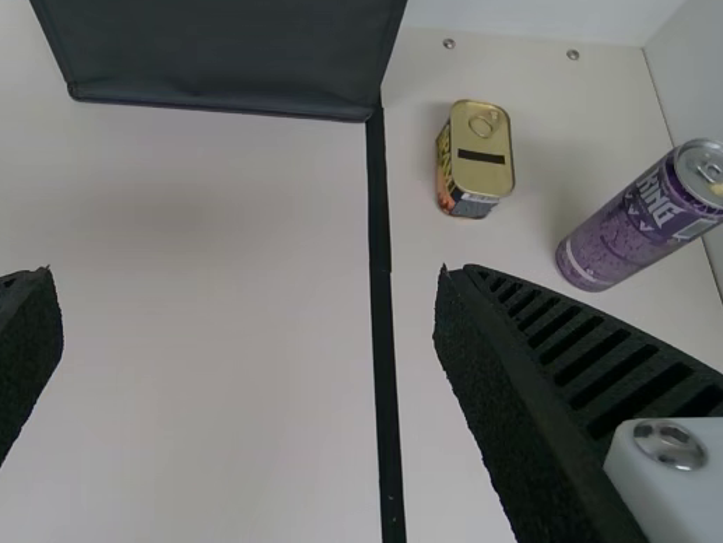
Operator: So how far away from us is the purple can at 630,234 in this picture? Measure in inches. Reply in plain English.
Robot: The camera sees the purple can at 630,234 at a depth of 15.9 inches.
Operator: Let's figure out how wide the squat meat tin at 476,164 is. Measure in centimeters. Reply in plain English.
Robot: Edge to edge, the squat meat tin at 476,164 spans 6.5 centimeters.
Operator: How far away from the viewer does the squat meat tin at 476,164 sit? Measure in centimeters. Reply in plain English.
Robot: Relative to the camera, the squat meat tin at 476,164 sits at a depth of 47.6 centimeters.
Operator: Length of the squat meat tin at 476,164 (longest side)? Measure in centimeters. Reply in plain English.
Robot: End to end, the squat meat tin at 476,164 spans about 10.8 centimeters.
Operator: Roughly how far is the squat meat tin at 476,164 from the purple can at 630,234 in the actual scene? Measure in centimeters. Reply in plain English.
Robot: Measured in 3D, the distance from the squat meat tin at 476,164 to the purple can at 630,234 is 13.1 centimeters.
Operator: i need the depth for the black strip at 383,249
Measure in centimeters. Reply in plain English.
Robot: From the lens, the black strip at 383,249 is about 48.5 centimeters away.
